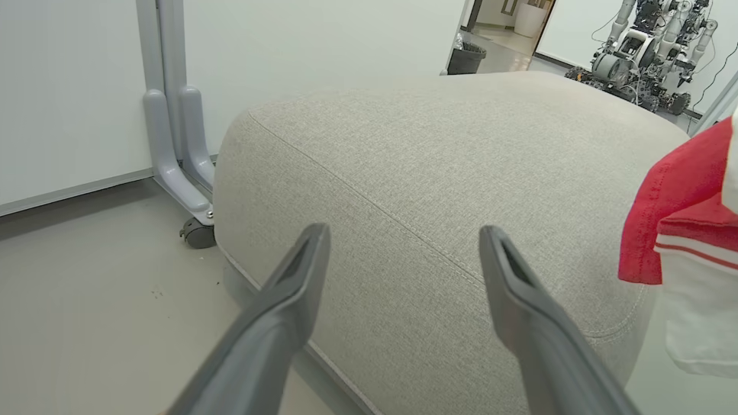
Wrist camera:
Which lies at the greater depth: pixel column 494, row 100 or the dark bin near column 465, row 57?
the dark bin near column 465, row 57
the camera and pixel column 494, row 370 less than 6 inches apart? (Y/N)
N
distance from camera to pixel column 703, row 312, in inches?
9.3 inches
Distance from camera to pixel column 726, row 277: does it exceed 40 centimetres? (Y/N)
N
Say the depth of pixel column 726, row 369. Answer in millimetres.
229 millimetres
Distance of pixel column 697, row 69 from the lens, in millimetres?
2712 millimetres
